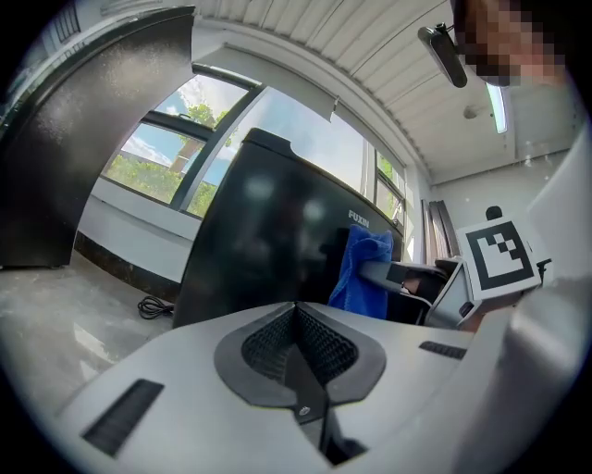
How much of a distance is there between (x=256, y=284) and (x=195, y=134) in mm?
1280

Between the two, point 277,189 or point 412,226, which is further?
point 412,226

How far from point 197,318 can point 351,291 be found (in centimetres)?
18.5

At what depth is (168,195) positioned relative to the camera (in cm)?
73.8

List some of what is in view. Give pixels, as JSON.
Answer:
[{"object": "black cable", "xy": [153, 305]}, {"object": "window", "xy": [176, 149]}]

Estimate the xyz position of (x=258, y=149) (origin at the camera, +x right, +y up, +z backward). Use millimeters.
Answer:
(-48, 113, -166)

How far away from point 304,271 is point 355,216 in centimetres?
12.8

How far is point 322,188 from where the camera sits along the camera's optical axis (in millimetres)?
198

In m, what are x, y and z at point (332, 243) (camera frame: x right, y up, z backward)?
(0.054, -0.014, -0.197)

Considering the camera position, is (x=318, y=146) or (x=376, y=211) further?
(x=318, y=146)

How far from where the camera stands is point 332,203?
204 millimetres

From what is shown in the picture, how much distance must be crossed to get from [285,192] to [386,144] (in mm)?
2726

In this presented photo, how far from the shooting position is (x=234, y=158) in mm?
158

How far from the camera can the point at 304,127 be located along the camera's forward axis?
125.1cm

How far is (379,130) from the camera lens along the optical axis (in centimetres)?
171.7

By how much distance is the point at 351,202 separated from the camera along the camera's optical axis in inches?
8.68

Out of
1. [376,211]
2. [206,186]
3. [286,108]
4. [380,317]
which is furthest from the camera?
[286,108]

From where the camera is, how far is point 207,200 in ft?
2.787
